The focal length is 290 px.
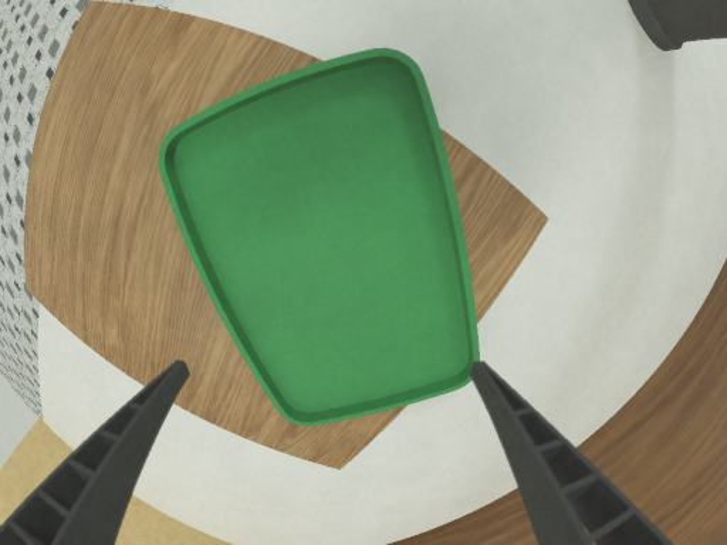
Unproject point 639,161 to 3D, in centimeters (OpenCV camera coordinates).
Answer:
(23.9, -9.6, 15.2)

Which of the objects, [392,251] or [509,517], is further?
[509,517]

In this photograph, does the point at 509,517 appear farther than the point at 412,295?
Yes

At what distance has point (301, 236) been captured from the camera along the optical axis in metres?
0.160

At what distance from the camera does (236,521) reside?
32.5 centimetres

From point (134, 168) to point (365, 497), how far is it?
1.343 ft

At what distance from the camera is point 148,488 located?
29.7cm

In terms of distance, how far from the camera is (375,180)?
0.151 metres

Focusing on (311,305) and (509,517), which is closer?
(311,305)

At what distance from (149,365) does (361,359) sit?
0.187m

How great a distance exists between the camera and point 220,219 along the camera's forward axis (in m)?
0.153

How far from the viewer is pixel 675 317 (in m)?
0.224

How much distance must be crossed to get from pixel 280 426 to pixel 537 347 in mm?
233

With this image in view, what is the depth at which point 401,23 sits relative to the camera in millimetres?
121

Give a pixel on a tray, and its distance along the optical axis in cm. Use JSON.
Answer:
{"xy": [330, 236], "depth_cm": 16.1}

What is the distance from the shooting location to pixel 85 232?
148mm

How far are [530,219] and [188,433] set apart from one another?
0.364 metres

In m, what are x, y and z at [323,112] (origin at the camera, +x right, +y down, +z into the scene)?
(-0.022, -0.085, 0.136)
